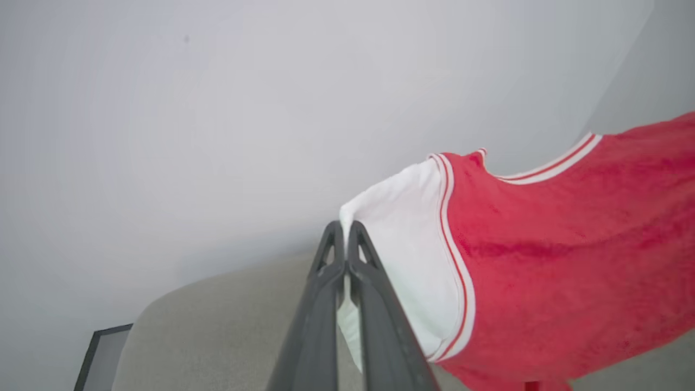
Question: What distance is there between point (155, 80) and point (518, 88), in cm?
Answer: It's about 59.4 centimeters.

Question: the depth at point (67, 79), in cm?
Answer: Estimated at 33.3 centimeters.

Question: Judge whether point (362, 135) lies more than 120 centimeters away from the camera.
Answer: No.

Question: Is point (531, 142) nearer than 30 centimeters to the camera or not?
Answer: No.

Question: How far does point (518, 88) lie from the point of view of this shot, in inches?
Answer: About 19.0 inches.

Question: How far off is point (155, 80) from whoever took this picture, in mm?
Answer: I'd say 359 millimeters.

